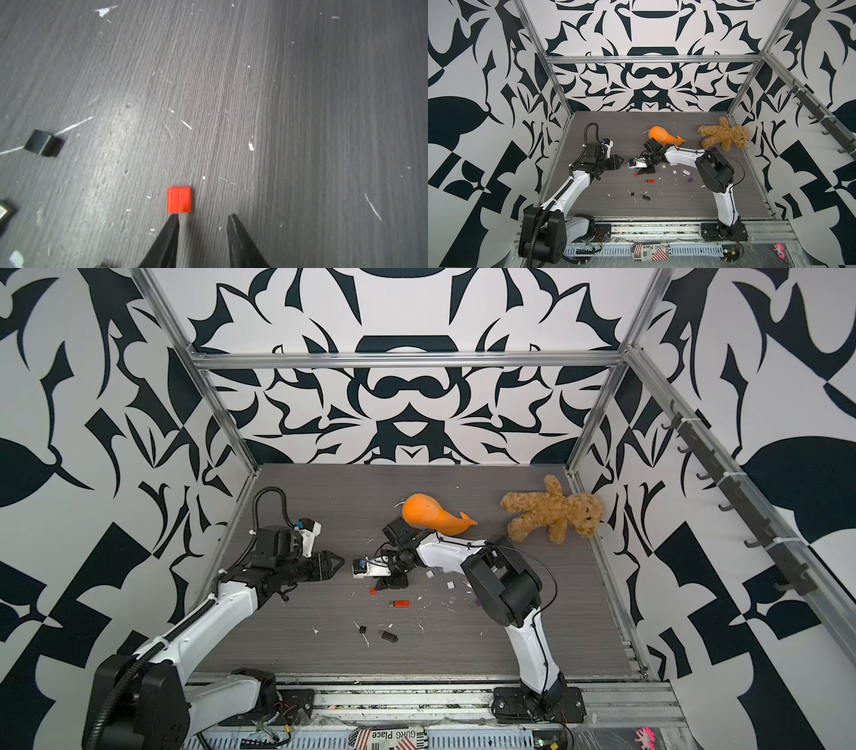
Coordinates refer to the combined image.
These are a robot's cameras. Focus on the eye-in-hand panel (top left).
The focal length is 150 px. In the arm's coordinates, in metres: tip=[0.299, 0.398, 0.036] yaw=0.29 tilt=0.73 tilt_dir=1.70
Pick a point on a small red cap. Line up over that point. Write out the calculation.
Small red cap: at (178, 200)
Going straight down, the gripper lands at: (203, 214)
Error right in the picture: about -0.018 m
Error up in the picture: about 0.010 m
Picture right, in the arm's axes = (cos(yaw), sin(yaw)) = (cos(0.29), sin(0.29)) = (0.958, 0.286)
Picture up, in the arm's axes = (-sin(yaw), cos(yaw)) = (-0.286, 0.958)
Move = error right * picture right + error up * picture up = -0.018 * (0.958, 0.286) + 0.010 * (-0.286, 0.958) = (-0.020, 0.004) m
New position = tip + move = (0.299, 0.398) + (-0.020, 0.004) = (0.279, 0.402) m
Distance to move = sqrt((-0.020)^2 + 0.004^2) = 0.02040 m
Lined up to begin with (within 0.02 m)? 0.02040 >= 0.02, so no
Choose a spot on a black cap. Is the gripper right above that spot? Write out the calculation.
Black cap: at (42, 146)
Going straight down, the gripper lands at: (203, 214)
Error right in the picture: about -0.115 m
Error up in the picture: about 0.045 m
Picture right, in the arm's axes = (cos(yaw), sin(yaw)) = (cos(0.29), sin(0.29)) = (0.958, 0.286)
Picture up, in the arm's axes = (-sin(yaw), cos(yaw)) = (-0.286, 0.958)
Move = error right * picture right + error up * picture up = -0.115 * (0.958, 0.286) + 0.045 * (-0.286, 0.958) = (-0.123, 0.010) m
New position = tip + move = (0.299, 0.398) + (-0.123, 0.010) = (0.176, 0.408) m
Distance to move = sqrt((-0.123)^2 + 0.010^2) = 0.123 m
Lined up (within 0.02 m)? 0.123 >= 0.02, so no
